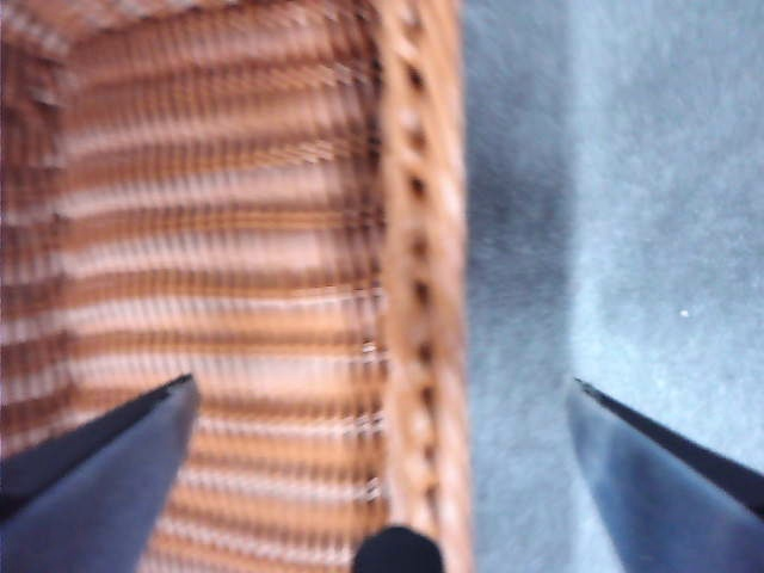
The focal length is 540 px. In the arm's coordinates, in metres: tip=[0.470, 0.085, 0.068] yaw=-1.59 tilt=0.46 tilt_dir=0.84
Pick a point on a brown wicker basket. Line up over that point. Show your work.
Brown wicker basket: pixel (234, 182)
Spot straight below the gripper: (405, 378)
Gap right in the image ~ -0.068 m
Gap up in the image ~ 0.056 m
Image right, in the arm's axes = (cos(yaw), sin(yaw)) = (cos(-1.59), sin(-1.59)) = (-0.019, -1.000)
Image up, in the arm's axes = (-sin(yaw), cos(yaw)) = (1.000, -0.019)
Move = gap right * image right + gap up * image up = -0.068 * (-0.019, -1.000) + 0.056 * (1.000, -0.019) = (0.057, 0.067) m
Target = tip + move = (0.470, 0.085) + (0.057, 0.067) = (0.527, 0.152) m
Distance to move = sqrt(0.057**2 + 0.067**2) = 0.088 m
Already lined up (within 0.02 m)? 0.088 >= 0.02, so no
